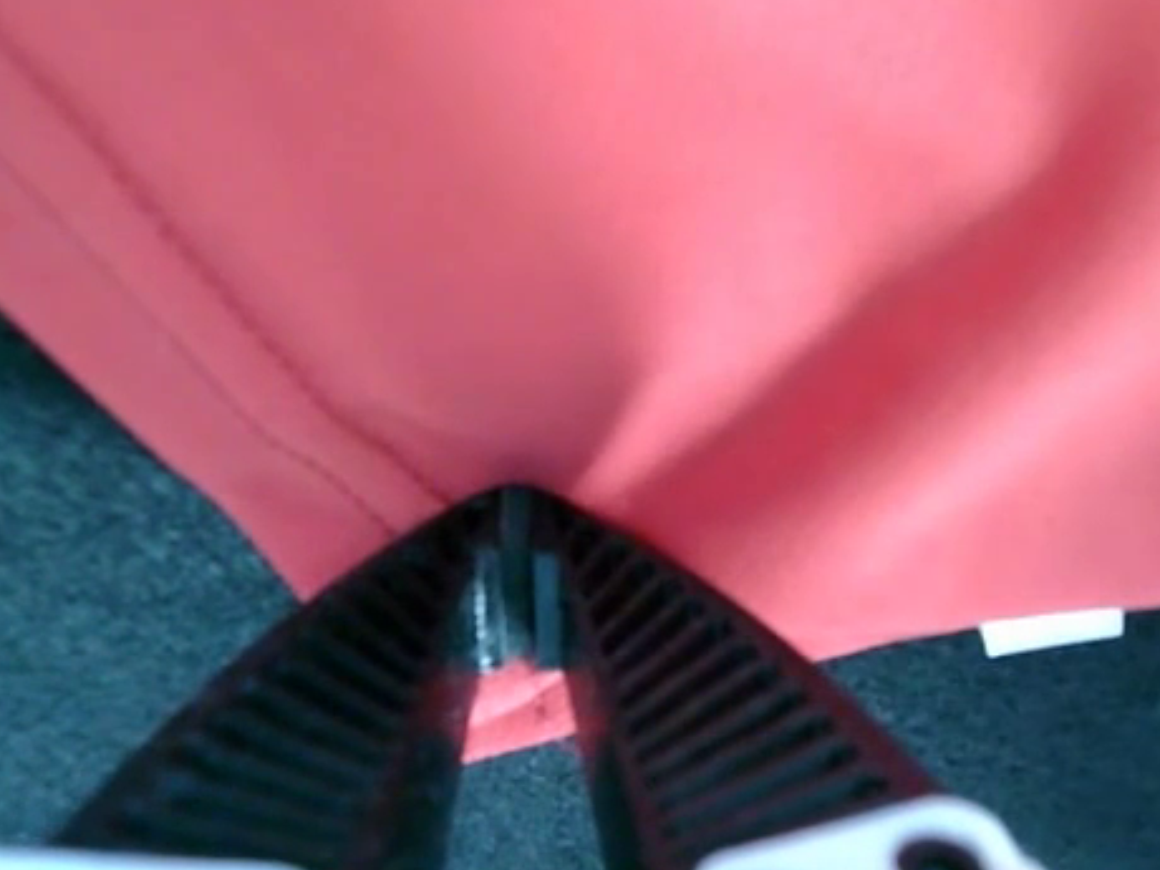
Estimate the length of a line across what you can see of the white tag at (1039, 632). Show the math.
True span ≈ 1.7 cm
Edge pixels: (983, 641), (1123, 621)
Span in pixels = √((1123 - 983)² + (641 - 621)²) = 141 px
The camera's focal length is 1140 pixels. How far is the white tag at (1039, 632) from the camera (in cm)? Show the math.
Distance from the camera = focal length · true span / span in pixels = 1140 · 1.7 / 141 = 13.7 cm
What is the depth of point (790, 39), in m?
0.108
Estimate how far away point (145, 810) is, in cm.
8.0
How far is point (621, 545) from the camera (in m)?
0.117
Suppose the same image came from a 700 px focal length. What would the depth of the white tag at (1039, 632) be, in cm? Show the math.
Distance from the camera = focal length · true span / span in pixels = 700 · 1.7 / 141 = 8.4 cm
